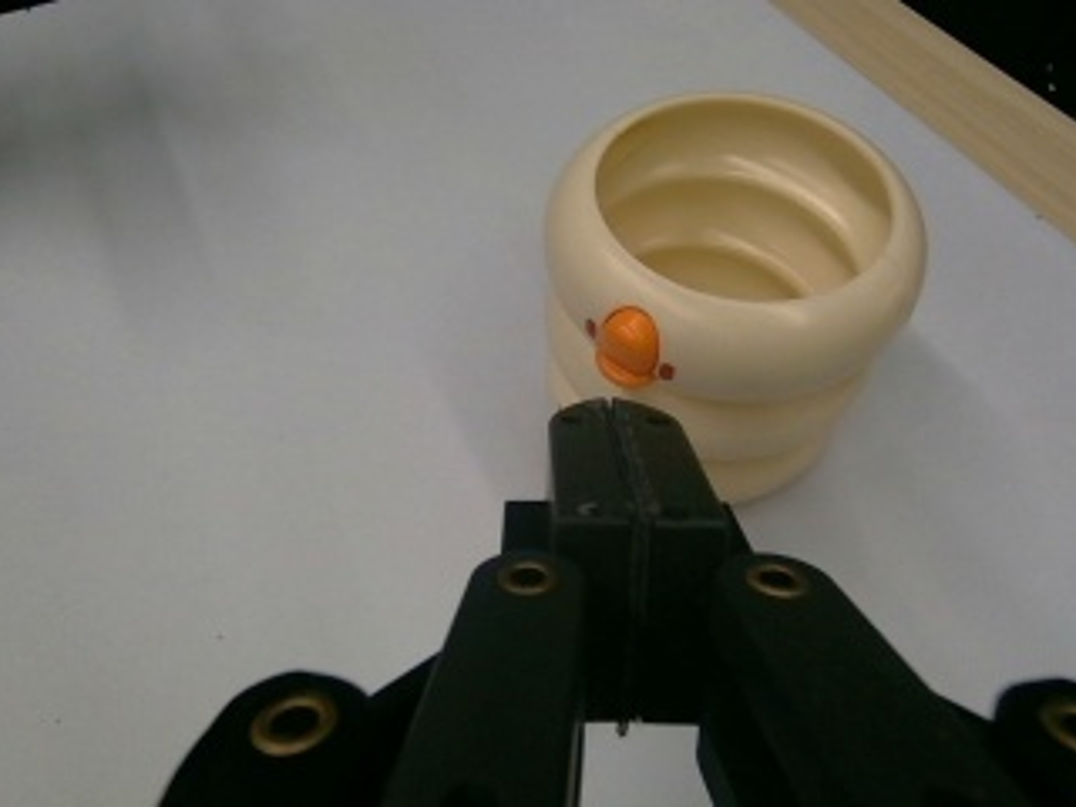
Query: Planning a pinch grasp on the orange knob at (627, 344): how wide is it?
Result: 1.6 cm
Query: Depth estimate for the orange knob at (627, 344), please.
1. 35.4 cm
2. 70.0 cm
3. 17.9 cm
Result: 3. 17.9 cm
